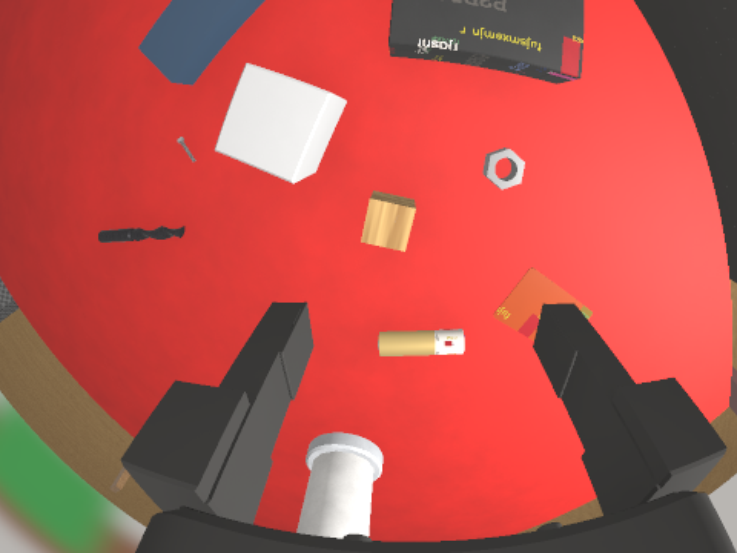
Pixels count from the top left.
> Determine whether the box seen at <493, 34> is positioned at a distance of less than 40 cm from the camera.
yes
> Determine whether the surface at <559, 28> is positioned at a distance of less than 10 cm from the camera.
no
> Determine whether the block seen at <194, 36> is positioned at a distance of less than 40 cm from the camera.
yes
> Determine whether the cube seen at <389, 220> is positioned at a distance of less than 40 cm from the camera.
yes
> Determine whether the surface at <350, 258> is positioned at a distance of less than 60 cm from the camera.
yes
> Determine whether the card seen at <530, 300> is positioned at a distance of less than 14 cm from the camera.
no
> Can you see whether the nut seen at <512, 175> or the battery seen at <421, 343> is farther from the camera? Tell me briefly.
That would be the battery.
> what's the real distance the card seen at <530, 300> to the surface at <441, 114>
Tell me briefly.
About 16.6 cm.
